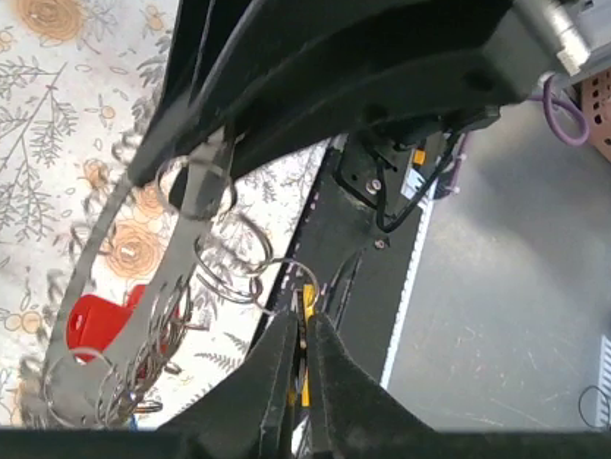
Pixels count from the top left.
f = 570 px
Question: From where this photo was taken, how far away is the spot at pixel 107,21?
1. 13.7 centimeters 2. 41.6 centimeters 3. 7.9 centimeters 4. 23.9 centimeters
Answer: 2. 41.6 centimeters

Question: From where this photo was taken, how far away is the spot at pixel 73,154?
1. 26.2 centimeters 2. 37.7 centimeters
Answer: 2. 37.7 centimeters

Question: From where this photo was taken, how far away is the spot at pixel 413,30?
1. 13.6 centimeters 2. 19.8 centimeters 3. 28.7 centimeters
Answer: 1. 13.6 centimeters

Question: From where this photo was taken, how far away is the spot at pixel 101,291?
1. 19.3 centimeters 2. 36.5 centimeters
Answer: 2. 36.5 centimeters

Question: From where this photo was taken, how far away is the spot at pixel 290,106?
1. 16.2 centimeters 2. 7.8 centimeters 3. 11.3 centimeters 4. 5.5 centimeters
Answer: 1. 16.2 centimeters

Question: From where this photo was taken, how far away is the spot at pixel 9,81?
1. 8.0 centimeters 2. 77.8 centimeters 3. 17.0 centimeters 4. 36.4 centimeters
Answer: 4. 36.4 centimeters

